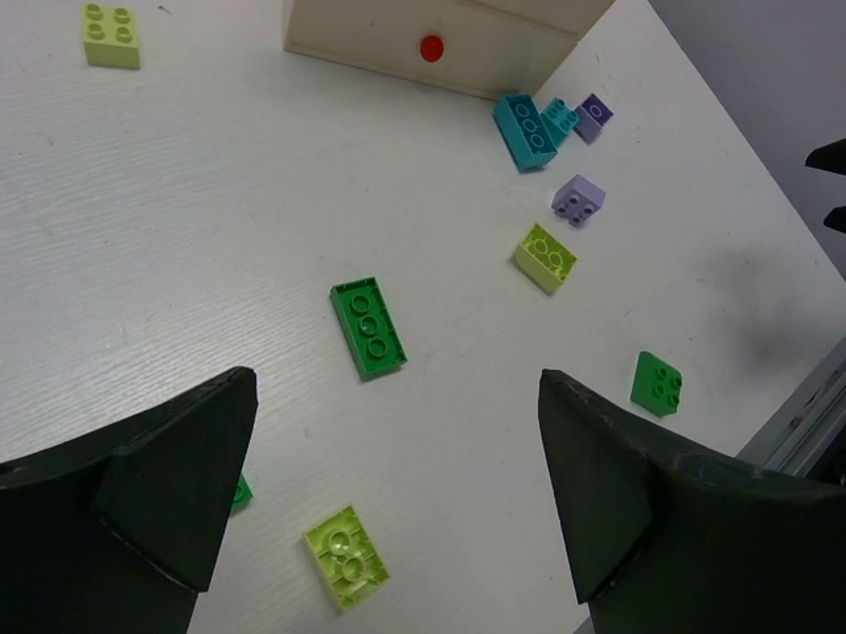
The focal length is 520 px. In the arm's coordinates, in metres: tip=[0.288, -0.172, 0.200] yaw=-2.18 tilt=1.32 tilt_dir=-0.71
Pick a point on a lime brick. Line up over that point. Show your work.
Lime brick: pixel (345, 555)
Going straight down, the gripper lands at: (283, 467)
Offset right in the picture ~ 0.036 m
Offset up in the picture ~ -0.048 m
Picture right, in the arm's axes = (cos(yaw), sin(yaw)) = (cos(-2.18), sin(-2.18)) = (-0.572, -0.820)
Picture up, in the arm's axes = (-sin(yaw), cos(yaw)) = (0.820, -0.572)
Move = offset right * picture right + offset up * picture up = 0.036 * (-0.572, -0.820) + (-0.048) * (0.820, -0.572) = (-0.060, -0.002) m
Target = tip + move = (0.288, -0.172) + (-0.060, -0.002) = (0.228, -0.174) m
Length of the move = sqrt((-0.060)**2 + (-0.002)**2) = 0.060 m
Already lined up (within 0.02 m)? 0.060 >= 0.02, so no
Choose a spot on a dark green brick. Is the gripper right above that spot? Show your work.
Dark green brick: pixel (377, 350)
Going straight down, the gripper lands at: (283, 467)
Offset right in the picture ~ 0.053 m
Offset up in the picture ~ 0.078 m
Picture right, in the arm's axes = (cos(yaw), sin(yaw)) = (cos(-2.18), sin(-2.18)) = (-0.572, -0.820)
Picture up, in the arm's axes = (-sin(yaw), cos(yaw)) = (0.820, -0.572)
Move = offset right * picture right + offset up * picture up = 0.053 * (-0.572, -0.820) + 0.078 * (0.820, -0.572) = (0.034, -0.088) m
Target = tip + move = (0.288, -0.172) + (0.034, -0.088) = (0.322, -0.260) m
Length of the move = sqrt(0.034**2 + (-0.088)**2) = 0.094 m
Lined up (within 0.02 m)? 0.094 >= 0.02, so no
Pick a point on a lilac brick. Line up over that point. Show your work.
Lilac brick: pixel (579, 198)
Going straight down, the gripper lands at: (283, 467)
Offset right in the picture ~ 0.219 m
Offset up in the picture ~ 0.232 m
Picture right, in the arm's axes = (cos(yaw), sin(yaw)) = (cos(-2.18), sin(-2.18)) = (-0.572, -0.820)
Picture up, in the arm's axes = (-sin(yaw), cos(yaw)) = (0.820, -0.572)
Move = offset right * picture right + offset up * picture up = 0.219 * (-0.572, -0.820) + 0.232 * (0.820, -0.572) = (0.065, -0.312) m
Target = tip + move = (0.288, -0.172) + (0.065, -0.312) = (0.353, -0.484) m
Length of the move = sqrt(0.065**2 + (-0.312)**2) = 0.319 m
Already lined up (within 0.02 m)? 0.319 >= 0.02, so no
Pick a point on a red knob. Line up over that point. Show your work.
Red knob: pixel (430, 45)
Going straight down, the gripper lands at: (283, 467)
Offset right in the picture ~ 0.070 m
Offset up in the picture ~ 0.324 m
Picture right, in the arm's axes = (cos(yaw), sin(yaw)) = (cos(-2.18), sin(-2.18)) = (-0.572, -0.820)
Picture up, in the arm's axes = (-sin(yaw), cos(yaw)) = (0.820, -0.572)
Move = offset right * picture right + offset up * picture up = 0.070 * (-0.572, -0.820) + 0.324 * (0.820, -0.572) = (0.226, -0.243) m
Target = tip + move = (0.288, -0.172) + (0.226, -0.243) = (0.514, -0.415) m
Length of the move = sqrt(0.226**2 + (-0.243)**2) = 0.332 m
Already lined up (within 0.02 m)? 0.332 >= 0.02, so no
